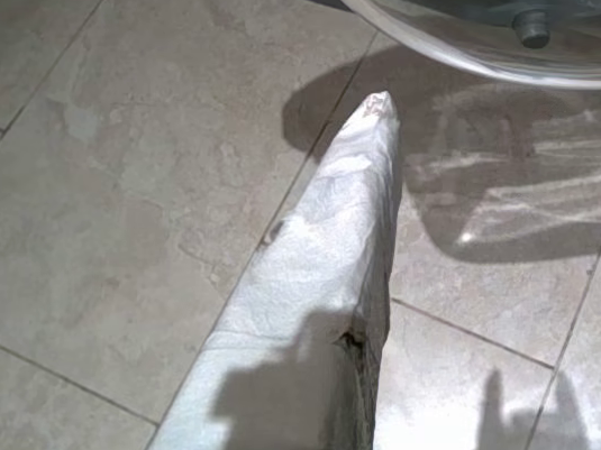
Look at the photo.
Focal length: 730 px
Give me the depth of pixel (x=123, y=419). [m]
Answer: 0.810 m
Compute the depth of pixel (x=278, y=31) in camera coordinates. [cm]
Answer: 89.4 cm
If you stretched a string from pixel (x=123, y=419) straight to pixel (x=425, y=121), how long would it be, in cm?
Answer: 44.7 cm
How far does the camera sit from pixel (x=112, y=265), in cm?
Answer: 85.8 cm
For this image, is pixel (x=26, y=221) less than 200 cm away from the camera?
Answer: Yes
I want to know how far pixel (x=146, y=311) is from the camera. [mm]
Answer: 835 mm
